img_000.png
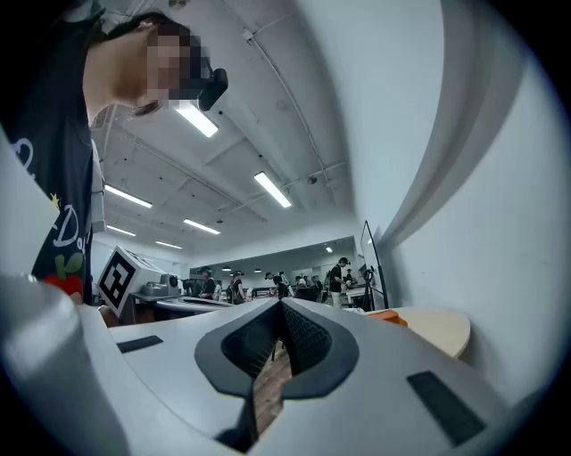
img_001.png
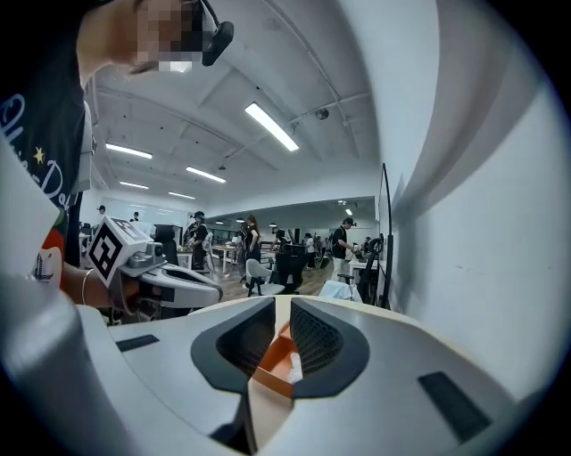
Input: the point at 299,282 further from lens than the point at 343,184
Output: No.
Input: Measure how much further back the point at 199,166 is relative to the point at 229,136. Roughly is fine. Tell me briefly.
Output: 1.4 m farther.
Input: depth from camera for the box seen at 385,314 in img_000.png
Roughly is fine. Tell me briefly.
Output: Roughly 0.6 m.
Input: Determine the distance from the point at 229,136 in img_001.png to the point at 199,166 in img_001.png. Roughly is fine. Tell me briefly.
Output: Roughly 2.3 m in a straight line.
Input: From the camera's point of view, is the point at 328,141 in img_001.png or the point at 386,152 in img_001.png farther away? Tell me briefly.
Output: The point at 328,141 in img_001.png sits farther back.
